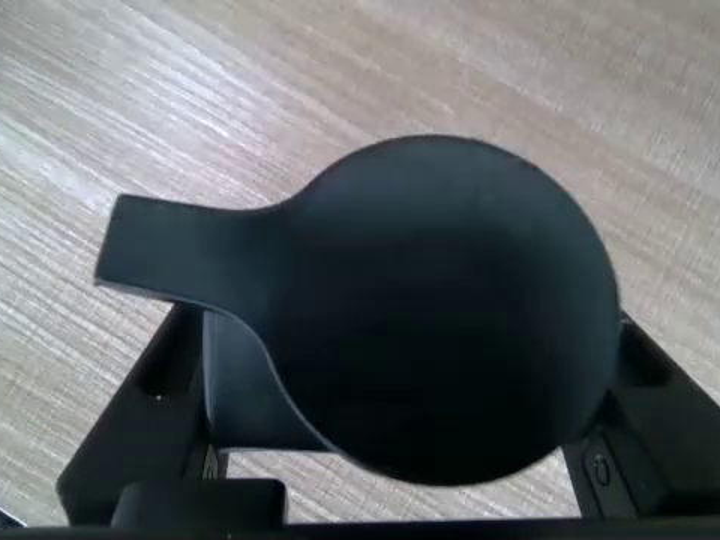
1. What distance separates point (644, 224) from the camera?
22 centimeters
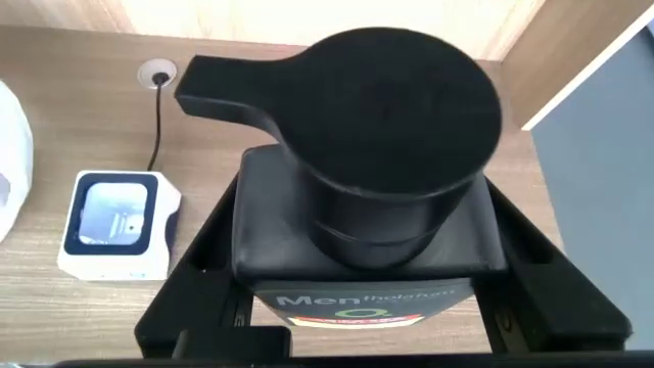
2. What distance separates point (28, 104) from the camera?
48 centimeters
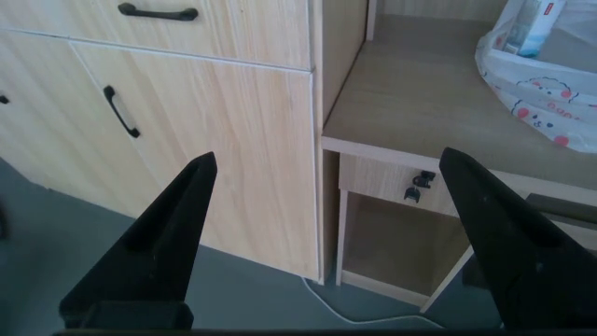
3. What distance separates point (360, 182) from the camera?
56 centimeters
